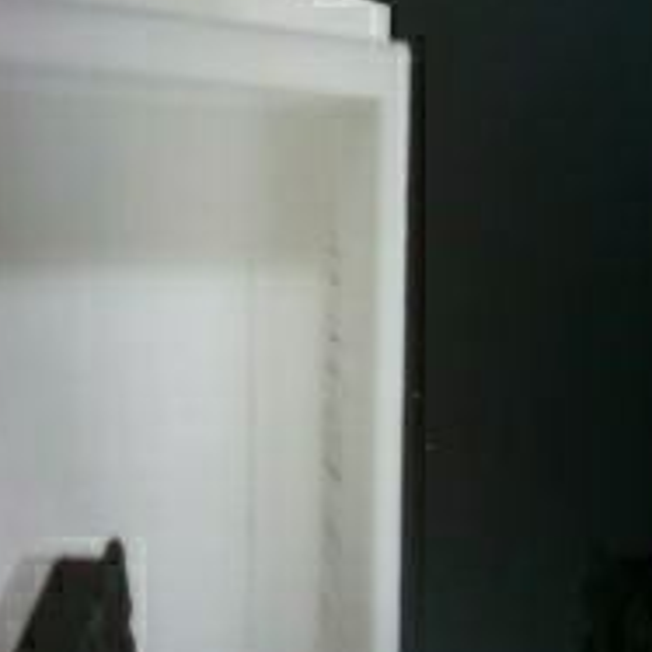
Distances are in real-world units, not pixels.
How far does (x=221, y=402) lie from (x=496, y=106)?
5.04 inches

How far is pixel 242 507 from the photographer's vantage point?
195 millimetres

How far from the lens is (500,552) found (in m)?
0.241

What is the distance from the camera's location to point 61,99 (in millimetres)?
165

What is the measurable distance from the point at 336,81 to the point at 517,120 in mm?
93

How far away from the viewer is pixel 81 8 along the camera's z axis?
14.5 cm

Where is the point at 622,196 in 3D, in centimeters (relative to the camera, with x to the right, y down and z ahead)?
(13.3, -3.3, 24.9)

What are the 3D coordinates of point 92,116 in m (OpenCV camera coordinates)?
(-0.072, -0.036, 0.168)

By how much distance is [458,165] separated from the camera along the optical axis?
21.9 centimetres

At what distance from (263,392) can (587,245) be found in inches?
5.90

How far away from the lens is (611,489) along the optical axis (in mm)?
260

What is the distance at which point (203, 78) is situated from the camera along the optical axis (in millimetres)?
159

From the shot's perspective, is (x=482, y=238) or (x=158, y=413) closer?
(x=158, y=413)

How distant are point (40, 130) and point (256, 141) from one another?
0.066 metres

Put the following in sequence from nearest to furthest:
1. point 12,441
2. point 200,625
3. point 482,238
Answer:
point 12,441
point 200,625
point 482,238

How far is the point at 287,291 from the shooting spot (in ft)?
0.635

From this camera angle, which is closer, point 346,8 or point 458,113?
point 346,8

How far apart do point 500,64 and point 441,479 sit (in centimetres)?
9.8

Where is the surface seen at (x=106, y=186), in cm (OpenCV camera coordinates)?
(-6.9, -2.5, 17.2)

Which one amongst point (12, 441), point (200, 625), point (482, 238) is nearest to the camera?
point (12, 441)

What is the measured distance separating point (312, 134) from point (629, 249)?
6.19 inches

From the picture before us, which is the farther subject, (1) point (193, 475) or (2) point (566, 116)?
(2) point (566, 116)

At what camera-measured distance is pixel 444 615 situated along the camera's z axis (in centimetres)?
23.3
